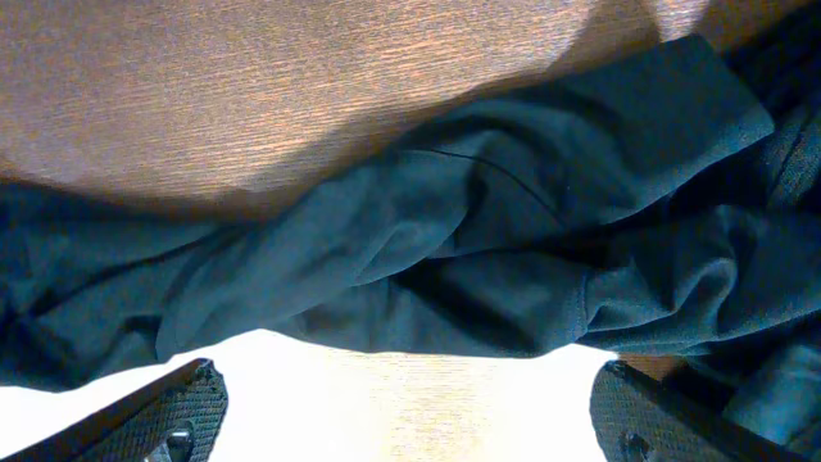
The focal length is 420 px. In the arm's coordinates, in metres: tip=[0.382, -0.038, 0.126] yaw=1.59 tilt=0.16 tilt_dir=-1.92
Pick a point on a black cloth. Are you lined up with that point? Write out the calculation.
Black cloth: at (494, 244)
Spot straight below the gripper: (441, 226)
Error right in the image ≈ 0.024 m
Error up in the image ≈ -0.007 m
Image right, in the arm's axes = (cos(yaw), sin(yaw)) = (cos(1.59), sin(1.59)) = (-0.019, 1.000)
Image up, in the arm's axes = (-sin(yaw), cos(yaw)) = (-1.000, -0.019)
Move = error right × image right + error up × image up = 0.024 × (-0.019, 1.000) + (-0.007) × (-1.000, -0.019) = (0.007, 0.024) m
Target = tip + move = (0.382, -0.038) + (0.007, 0.024) = (0.389, -0.014) m
Distance to move = √(0.007² + 0.024²) = 0.025 m
Lined up (within 0.02 m)? 0.025 ≥ 0.02, so no
